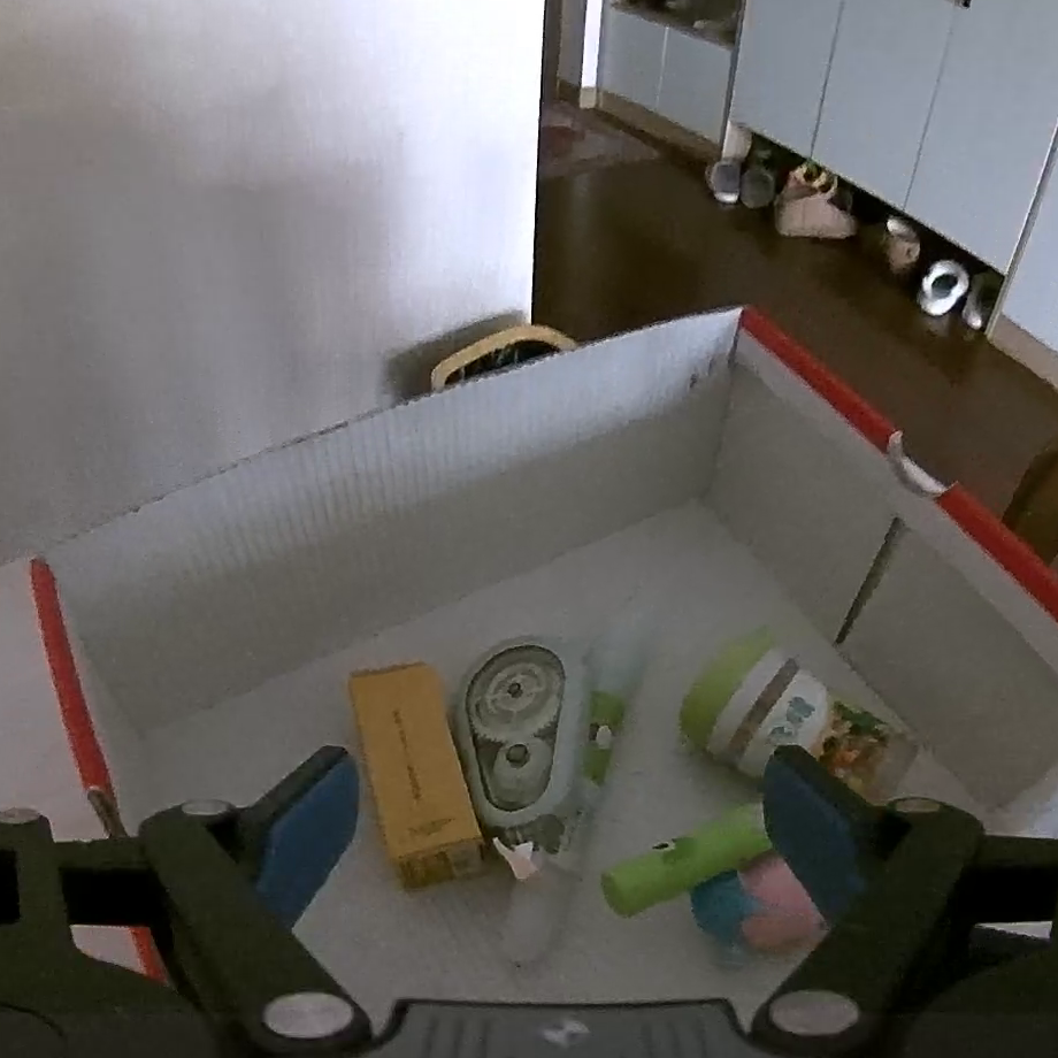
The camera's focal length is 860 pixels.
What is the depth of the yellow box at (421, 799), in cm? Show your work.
Physical size ≈ 7.4 cm
Endpoints: (385, 667), (444, 881)
Apparent size = √((444 − 385)² + (881 − 667)²) = 222 px
Depth = focal length × physical size / apparent size = 860 × 7.4 / 222 = 28.7 cm
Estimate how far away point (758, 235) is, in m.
2.100
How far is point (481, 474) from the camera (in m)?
0.305
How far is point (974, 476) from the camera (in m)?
1.527
